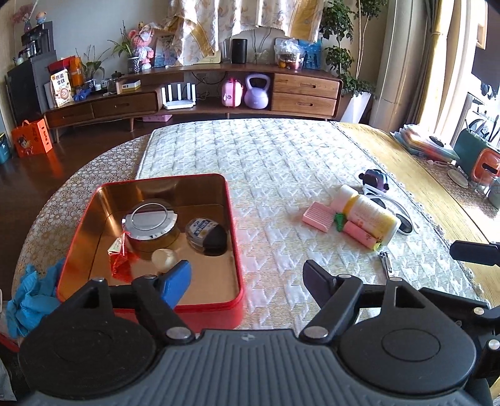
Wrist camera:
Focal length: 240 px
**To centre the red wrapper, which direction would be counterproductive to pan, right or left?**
Right.

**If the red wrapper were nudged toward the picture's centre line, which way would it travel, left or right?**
Right.

